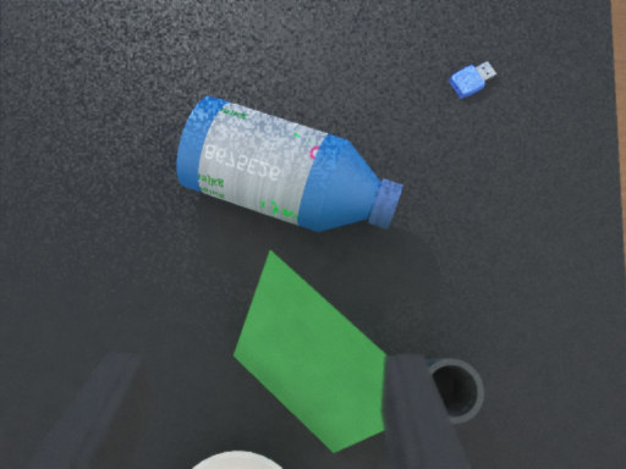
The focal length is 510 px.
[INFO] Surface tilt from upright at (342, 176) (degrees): 56
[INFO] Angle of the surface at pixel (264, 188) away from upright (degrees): 45
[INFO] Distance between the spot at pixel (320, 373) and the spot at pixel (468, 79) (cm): 24.2
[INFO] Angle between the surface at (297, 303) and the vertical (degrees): 22
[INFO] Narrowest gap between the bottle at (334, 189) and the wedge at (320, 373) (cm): 3.8
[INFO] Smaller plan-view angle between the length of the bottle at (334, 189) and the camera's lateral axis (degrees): 20
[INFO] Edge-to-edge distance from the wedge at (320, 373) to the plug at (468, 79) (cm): 18.6
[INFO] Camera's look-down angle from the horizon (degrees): 77
